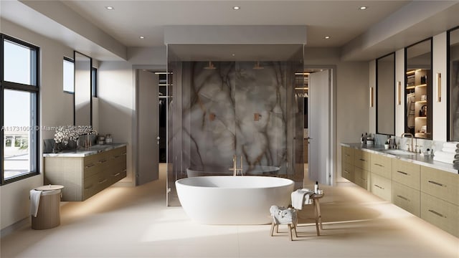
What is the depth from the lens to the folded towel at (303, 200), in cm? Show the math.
Edge pixels: (291, 193), (313, 193)
Physical size parallel to the image plane ≈ 24.4 cm
Size in pixels = 313 − 291 = 22 px
Focal length ≈ 390 px
Depth = focal length × physical size / size in pixels = 390 × 24.4 / 22 = 432.5 cm
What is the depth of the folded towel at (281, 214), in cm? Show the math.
Edge pixels: (270, 214), (296, 214)
Physical size parallel to the image plane ≈ 26.9 cm
Size in pixels = 296 − 270 = 26 px
Depth = focal length × physical size / size in pixels = 390 × 26.9 / 26 = 403.5 cm
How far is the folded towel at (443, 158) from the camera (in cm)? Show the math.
Edge pixels: (433, 155), (453, 159)
Physical size parallel to the image plane ≈ 21.4 cm
Size in pixels = √((453 − 433)² + (159 − 155)²) = 20 px
Depth = focal length × physical size / size in pixels = 390 × 21.4 / 20 = 417.3 cm
